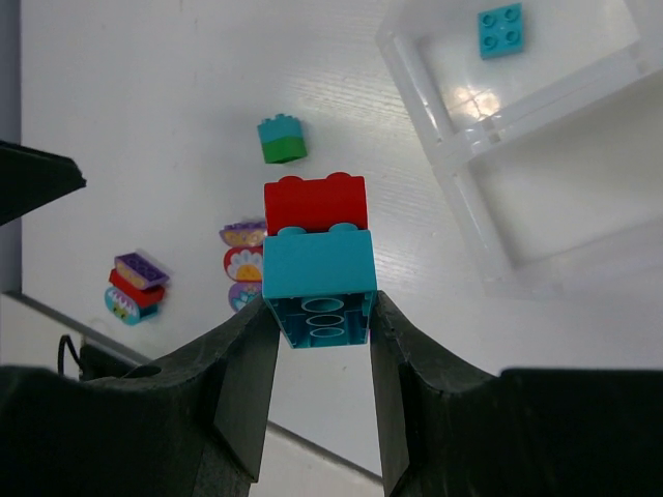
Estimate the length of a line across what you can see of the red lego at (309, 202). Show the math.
Real size ≈ 3.1 cm
Edges: (266, 206), (366, 199)
Size in the image = √((366 − 266)² + (206 − 199)²) = 100 px
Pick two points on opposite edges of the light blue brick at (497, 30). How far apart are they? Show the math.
Real size ≈ 3.2 cm
Edges: (479, 33), (523, 28)
Size in the image = √((523 − 479)² + (33 − 28)²) = 44 px
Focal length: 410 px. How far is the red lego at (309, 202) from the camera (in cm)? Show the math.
Depth = focal length × real size / size in the image = 410 × 3.1 / 100 = 12.7 cm
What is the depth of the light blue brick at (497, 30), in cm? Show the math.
Depth = focal length × real size / size in the image = 410 × 3.2 / 44 = 29.8 cm
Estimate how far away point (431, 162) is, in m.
0.338
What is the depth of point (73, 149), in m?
0.549
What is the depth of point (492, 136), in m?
0.273
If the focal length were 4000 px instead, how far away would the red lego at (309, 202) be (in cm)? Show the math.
Depth = focal length × real size / size in the image = 4000 × 3.1 / 100 = 124.0 cm
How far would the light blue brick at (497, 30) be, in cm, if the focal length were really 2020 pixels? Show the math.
Depth = focal length × real size / size in the image = 2020 × 3.2 / 44 = 146.9 cm
